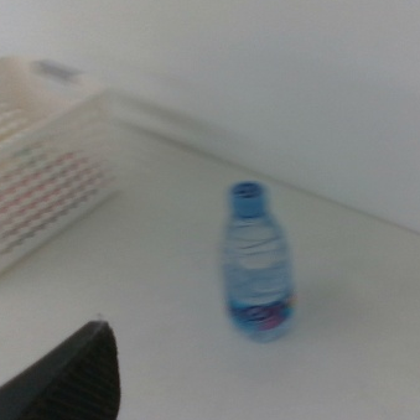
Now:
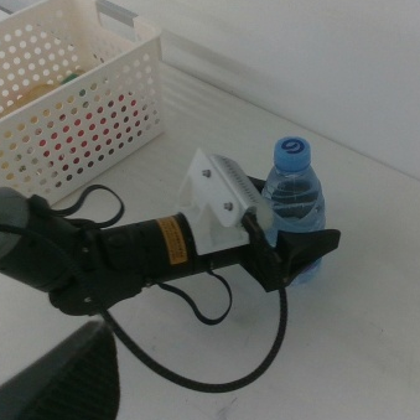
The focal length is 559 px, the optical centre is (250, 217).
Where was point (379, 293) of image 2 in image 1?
[358, 340]
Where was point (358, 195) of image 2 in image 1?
[326, 239]
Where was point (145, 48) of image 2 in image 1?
[92, 105]
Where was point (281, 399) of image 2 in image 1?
out of view
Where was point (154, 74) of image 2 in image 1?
[104, 130]
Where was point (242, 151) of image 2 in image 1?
[202, 203]
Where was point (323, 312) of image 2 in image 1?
[301, 367]
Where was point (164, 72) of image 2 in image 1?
[117, 130]
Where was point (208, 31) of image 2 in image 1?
[159, 85]
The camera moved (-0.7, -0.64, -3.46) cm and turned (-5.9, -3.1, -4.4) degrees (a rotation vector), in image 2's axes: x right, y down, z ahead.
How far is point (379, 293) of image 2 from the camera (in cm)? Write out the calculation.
Same point in image 1: (358, 340)
Lens distortion: small
Corrected for the turn = (358, 340) rotated by (5.9, 3.1, 4.4) degrees = (380, 291)
Disparity in y = 291 - 293 = -2 px, too small to triangulate
Depth ≈ 57.2 cm
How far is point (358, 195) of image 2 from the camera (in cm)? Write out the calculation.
Same point in image 1: (326, 239)
Lens distortion: small
Corrected for the turn = (326, 239) rotated by (5.9, 3.1, 4.4) degrees = (357, 188)
Disparity in y = 188 - 195 = -7 px, too small to triangulate
Depth ≈ 67.1 cm
